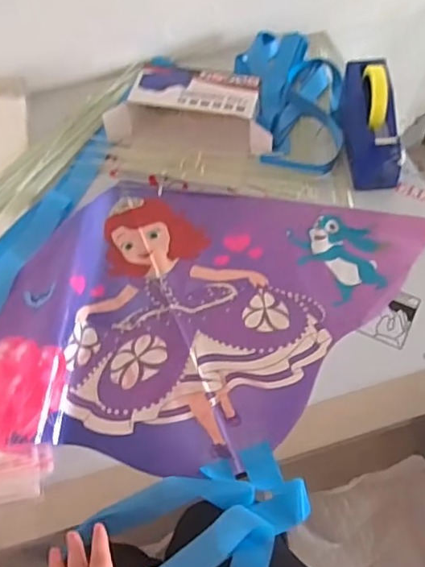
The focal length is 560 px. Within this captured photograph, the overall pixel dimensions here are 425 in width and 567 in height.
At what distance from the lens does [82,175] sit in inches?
37.00

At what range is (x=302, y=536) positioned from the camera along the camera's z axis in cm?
102.3

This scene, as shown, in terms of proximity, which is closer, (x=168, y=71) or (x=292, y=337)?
(x=292, y=337)

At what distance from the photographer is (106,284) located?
83.7cm

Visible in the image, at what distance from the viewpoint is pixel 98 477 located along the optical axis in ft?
2.225

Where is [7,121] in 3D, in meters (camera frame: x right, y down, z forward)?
(-0.355, -0.276, 1.012)

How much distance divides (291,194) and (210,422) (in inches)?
15.74

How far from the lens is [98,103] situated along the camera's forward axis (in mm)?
1034

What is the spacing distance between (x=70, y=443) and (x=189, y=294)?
0.267 metres

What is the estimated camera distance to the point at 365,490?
3.450ft

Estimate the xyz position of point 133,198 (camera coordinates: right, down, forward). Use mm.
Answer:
(-127, -132, 923)

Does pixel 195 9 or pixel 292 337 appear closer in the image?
pixel 292 337

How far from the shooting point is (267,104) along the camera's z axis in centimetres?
101.2

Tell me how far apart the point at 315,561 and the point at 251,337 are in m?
0.513

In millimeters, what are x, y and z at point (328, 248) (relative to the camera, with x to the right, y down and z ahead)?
(176, -49, 857)

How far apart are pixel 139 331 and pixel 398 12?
88.8 centimetres

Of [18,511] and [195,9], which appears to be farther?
[195,9]

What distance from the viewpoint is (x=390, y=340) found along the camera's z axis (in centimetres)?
76.5

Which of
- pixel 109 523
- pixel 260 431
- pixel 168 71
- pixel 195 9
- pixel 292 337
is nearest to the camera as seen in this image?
pixel 109 523

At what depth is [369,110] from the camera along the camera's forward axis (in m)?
0.882

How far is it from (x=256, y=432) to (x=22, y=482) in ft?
0.956

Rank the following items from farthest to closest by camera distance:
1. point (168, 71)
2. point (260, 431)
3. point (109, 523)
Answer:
point (168, 71) > point (260, 431) > point (109, 523)

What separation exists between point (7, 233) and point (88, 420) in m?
0.328
